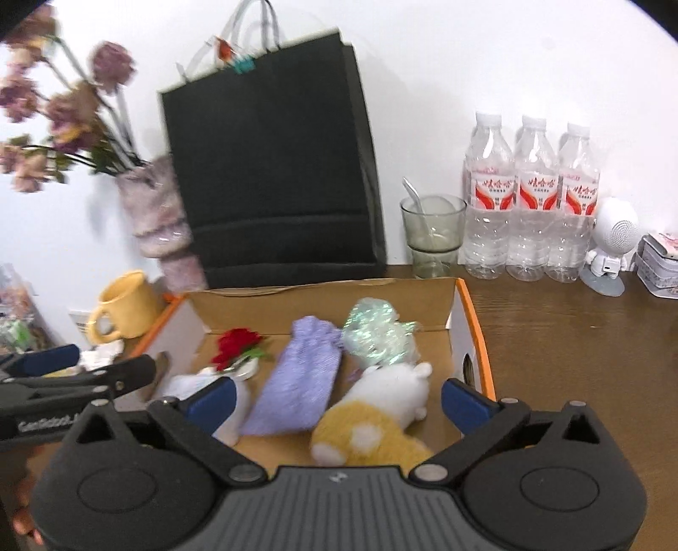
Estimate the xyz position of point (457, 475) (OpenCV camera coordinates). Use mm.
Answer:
(24, 35, 54)

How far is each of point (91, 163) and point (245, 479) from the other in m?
0.528

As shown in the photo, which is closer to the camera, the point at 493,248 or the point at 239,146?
the point at 239,146

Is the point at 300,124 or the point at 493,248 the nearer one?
the point at 300,124

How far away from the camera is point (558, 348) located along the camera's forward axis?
0.947 feet

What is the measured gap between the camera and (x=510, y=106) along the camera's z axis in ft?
0.992

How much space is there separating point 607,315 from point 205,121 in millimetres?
566

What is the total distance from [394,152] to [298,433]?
14.23 inches

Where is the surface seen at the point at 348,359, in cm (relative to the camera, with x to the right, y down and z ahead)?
(0.9, 5.6, 32.1)

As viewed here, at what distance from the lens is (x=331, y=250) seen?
0.369 m

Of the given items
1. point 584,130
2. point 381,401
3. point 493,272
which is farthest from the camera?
point 493,272

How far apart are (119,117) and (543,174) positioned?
541 mm

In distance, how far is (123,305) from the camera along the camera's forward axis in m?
0.399

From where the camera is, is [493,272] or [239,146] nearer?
[239,146]

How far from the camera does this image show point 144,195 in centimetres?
37.2

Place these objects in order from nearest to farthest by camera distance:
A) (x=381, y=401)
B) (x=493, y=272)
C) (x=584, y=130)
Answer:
(x=381, y=401), (x=584, y=130), (x=493, y=272)

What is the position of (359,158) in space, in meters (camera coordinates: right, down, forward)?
(0.020, -0.145, 0.289)

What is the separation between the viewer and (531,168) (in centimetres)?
30.7

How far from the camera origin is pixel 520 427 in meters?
0.073

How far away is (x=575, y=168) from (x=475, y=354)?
288 millimetres

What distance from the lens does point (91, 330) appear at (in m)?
0.375

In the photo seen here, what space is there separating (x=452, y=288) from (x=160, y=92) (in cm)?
42.7

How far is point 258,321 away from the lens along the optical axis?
0.373 metres
